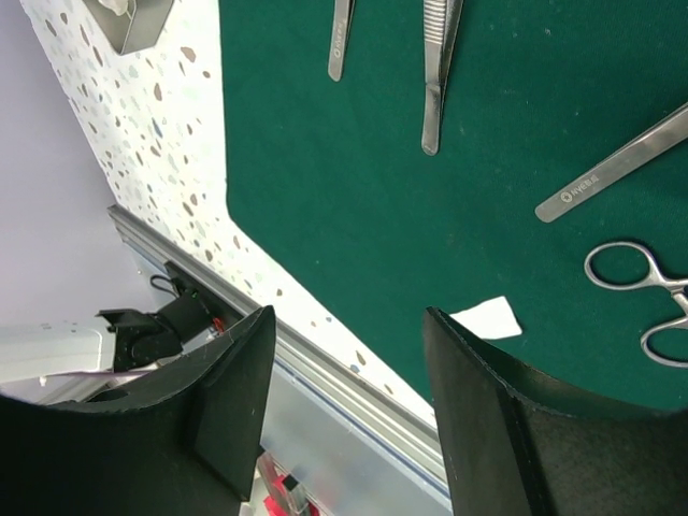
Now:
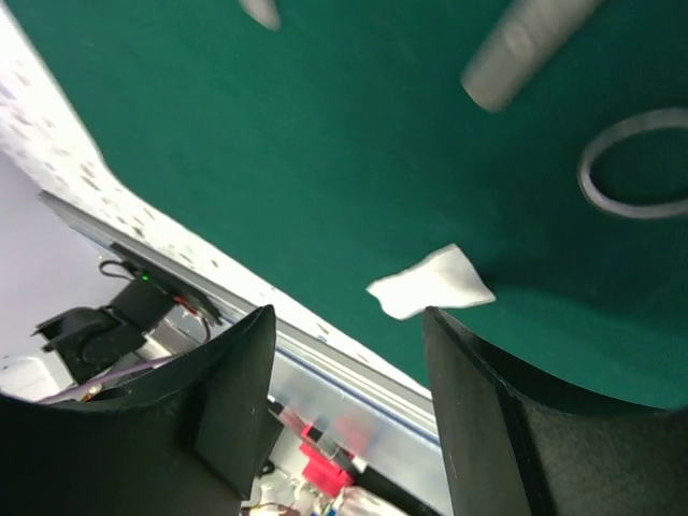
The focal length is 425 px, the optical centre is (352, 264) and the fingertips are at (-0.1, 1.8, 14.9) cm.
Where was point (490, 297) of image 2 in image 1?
[518, 331]
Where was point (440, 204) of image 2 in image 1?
[502, 270]
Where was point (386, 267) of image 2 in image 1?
[449, 307]
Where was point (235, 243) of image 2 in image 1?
[318, 277]
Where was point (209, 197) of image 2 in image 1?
[317, 240]
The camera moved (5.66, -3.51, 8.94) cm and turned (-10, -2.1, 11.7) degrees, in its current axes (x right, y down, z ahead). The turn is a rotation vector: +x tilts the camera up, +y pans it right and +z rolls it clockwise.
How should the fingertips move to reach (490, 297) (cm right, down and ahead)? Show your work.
Same point in image 1: (518, 331)
Lens distortion: small
With the camera's turn undone = (518, 331) rotated by (10, 2.1, -11.7) degrees = (538, 220)
Parallax in y = 220 - 297 = -77 px
Pixels from centre = 220 - 264 = -44 px
Depth = (focal length · move down - pixels from centre · move ahead) / parallax = (425 · (-3.51) - (-44) · 8.94) / (-77) = (-1491.75 - (-393.36)) / (-77) = -1098.39 / (-77) = 14.3 cm
Right of the camera = (x - centre x) · depth / focal length = (490 - 352) · 14.3 / 425 = 4.6 cm
Down from the camera = (y - centre y) · depth / focal length = (297 - 264) · 14.3 / 425 = 1.1 cm
Offset = (right, down, depth) - fingertips = (4.6, 1.1, 14.3) - (-0.1, 1.8, 14.9) = (4.7, -0.7, -0.6) cm
Between the fingers? maybe
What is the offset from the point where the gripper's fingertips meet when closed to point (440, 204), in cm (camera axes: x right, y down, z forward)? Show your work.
Same point in image 1: (502, 270)
Lens distortion: small
With the camera's turn undone = (502, 270) rotated by (10, 2.1, -11.7) degrees = (513, 162)
Parallax in x = 513 - 440 = 73 px
Pixels from centre = 513 - 352 = 161 px
Depth = (focal length · move right - pixels from centre · move ahead) / parallax = (425 · 5.66 - 161 · 8.94) / 73 = (2405.5 - 1439.34) / 73 = 966.16 / 73 = 13.2 cm
Right of the camera = (x - centre x) · depth / focal length = (440 - 352) · 13.2 / 425 = 2.7 cm
Down from the camera = (y - centre y) · depth / focal length = (204 - 264) · 13.2 / 425 = -1.9 cm
Offset = (right, down, depth) - fingertips = (2.7, -1.9, 13.2) - (-0.1, 1.8, 14.9) = (2.8, -3.7, -1.7) cm
Between the fingers? no
